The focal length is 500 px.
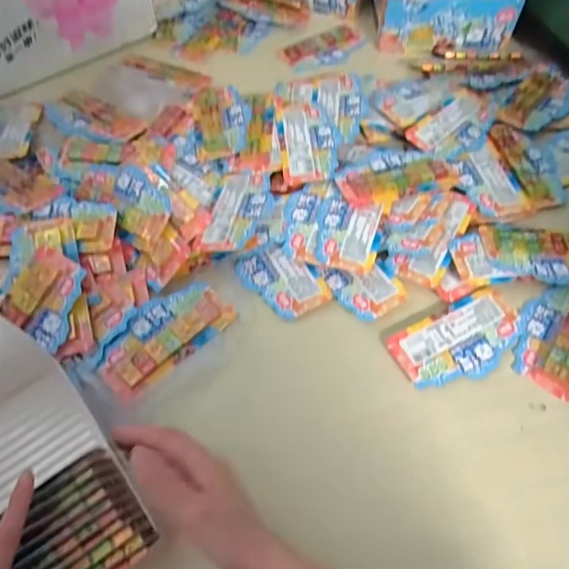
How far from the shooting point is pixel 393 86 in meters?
0.723

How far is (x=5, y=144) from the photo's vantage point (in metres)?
0.629

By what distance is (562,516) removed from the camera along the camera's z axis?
1.484 ft

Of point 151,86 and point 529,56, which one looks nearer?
point 151,86

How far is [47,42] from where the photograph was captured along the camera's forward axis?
68.6 cm

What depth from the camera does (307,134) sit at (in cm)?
64.8

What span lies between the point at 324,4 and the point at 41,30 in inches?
17.16

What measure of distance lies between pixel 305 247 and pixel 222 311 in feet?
0.385

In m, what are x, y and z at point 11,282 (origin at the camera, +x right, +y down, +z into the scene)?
(-0.279, -0.002, 0.514)

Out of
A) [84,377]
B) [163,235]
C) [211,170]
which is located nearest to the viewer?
[84,377]

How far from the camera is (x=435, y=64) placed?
2.453 feet

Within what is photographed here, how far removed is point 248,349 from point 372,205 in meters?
0.218

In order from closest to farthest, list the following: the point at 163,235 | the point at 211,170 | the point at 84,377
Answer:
the point at 84,377 → the point at 163,235 → the point at 211,170

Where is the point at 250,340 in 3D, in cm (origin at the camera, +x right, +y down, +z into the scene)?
(-3.6, 5.9, 53.8)

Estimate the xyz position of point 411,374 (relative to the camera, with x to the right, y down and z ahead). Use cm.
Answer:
(12.9, 9.1, 51.1)

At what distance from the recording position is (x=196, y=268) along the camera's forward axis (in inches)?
22.56

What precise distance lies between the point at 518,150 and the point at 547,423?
0.357 m

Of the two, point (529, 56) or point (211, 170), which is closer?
point (211, 170)

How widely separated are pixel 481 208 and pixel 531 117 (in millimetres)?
181

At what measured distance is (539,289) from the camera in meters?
0.566

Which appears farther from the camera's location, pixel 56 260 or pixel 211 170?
pixel 211 170

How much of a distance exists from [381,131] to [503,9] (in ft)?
0.911

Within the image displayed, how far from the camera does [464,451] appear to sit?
0.481m
